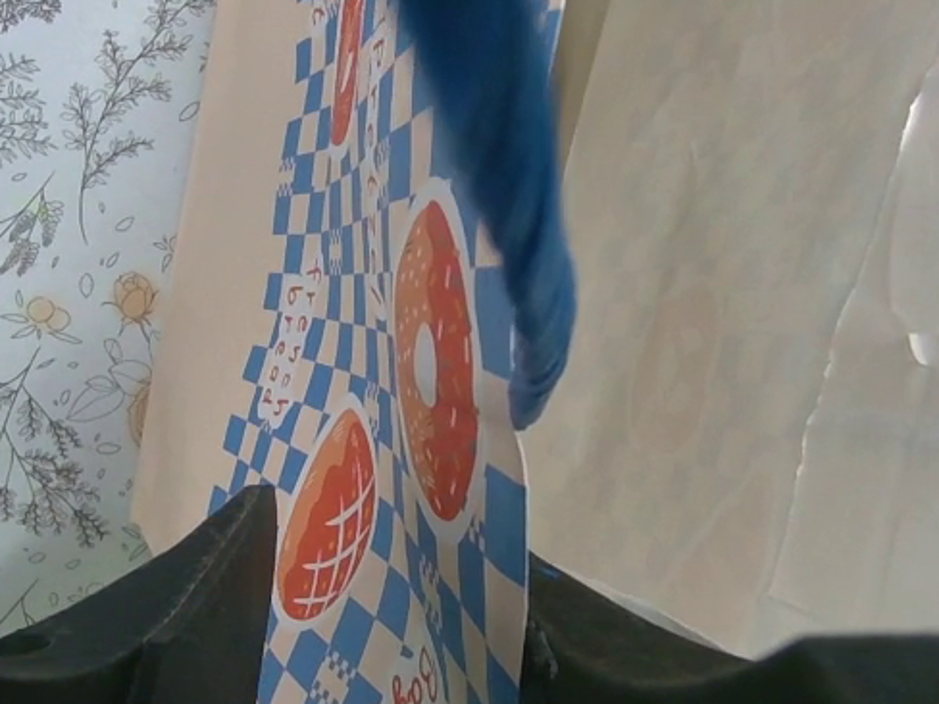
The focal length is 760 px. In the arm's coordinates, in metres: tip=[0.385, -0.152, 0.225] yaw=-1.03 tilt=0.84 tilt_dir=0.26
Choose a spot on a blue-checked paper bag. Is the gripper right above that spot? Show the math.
Blue-checked paper bag: at (333, 366)
Going straight down, the gripper lands at: (321, 483)
Gap right in the image: about 0.007 m
Gap up in the image: about 0.027 m
Image right, in the arm's axes = (cos(yaw), sin(yaw)) = (cos(-1.03), sin(-1.03)) = (0.515, -0.857)
Image up, in the arm's axes = (-sin(yaw), cos(yaw)) = (0.857, 0.515)
Move = gap right * image right + gap up * image up = 0.007 * (0.515, -0.857) + 0.027 * (0.857, 0.515) = (0.027, 0.008) m
Target = tip + move = (0.385, -0.152) + (0.027, 0.008) = (0.412, -0.144) m
Length of the move = sqrt(0.027^2 + 0.008^2) = 0.028 m
Lined up (within 0.02 m)? 0.028 >= 0.02, so no
